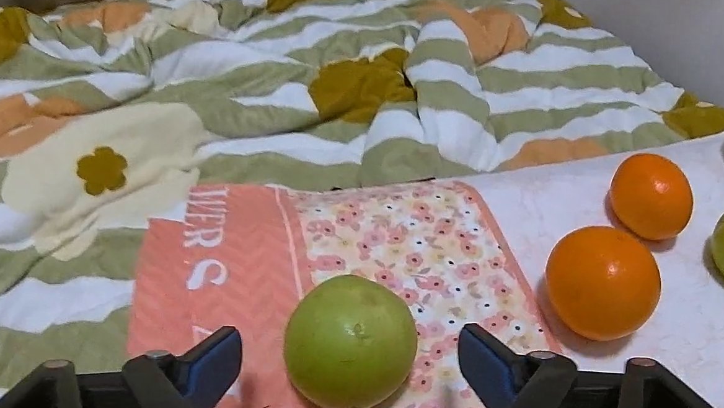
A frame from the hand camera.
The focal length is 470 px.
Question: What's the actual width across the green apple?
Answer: 51mm

